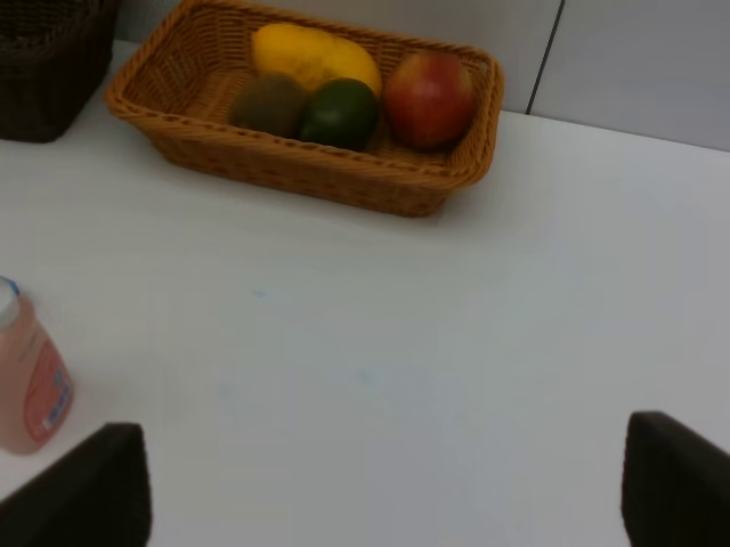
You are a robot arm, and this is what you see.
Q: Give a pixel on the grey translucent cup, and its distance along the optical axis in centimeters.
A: grey translucent cup not found
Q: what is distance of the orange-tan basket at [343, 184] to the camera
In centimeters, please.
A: approx. 53.5 centimeters
